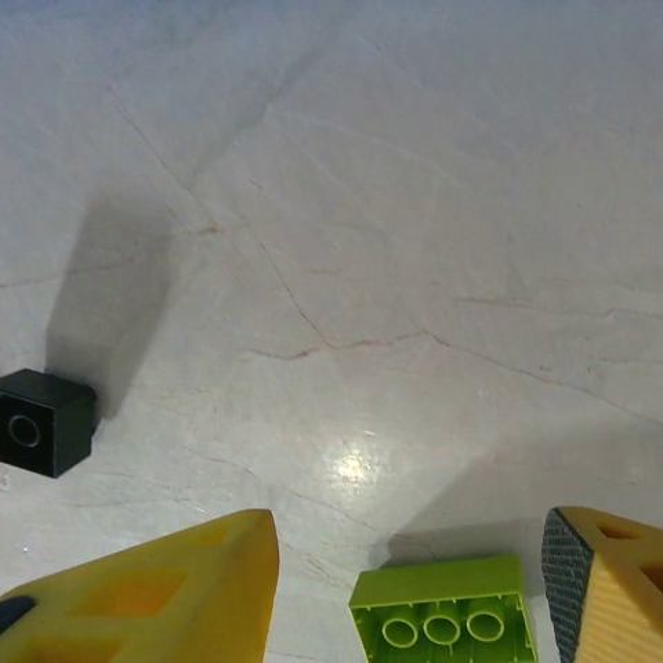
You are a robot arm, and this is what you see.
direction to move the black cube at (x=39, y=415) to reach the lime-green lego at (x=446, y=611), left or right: right
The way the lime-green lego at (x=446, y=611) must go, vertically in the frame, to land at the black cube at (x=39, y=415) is up.
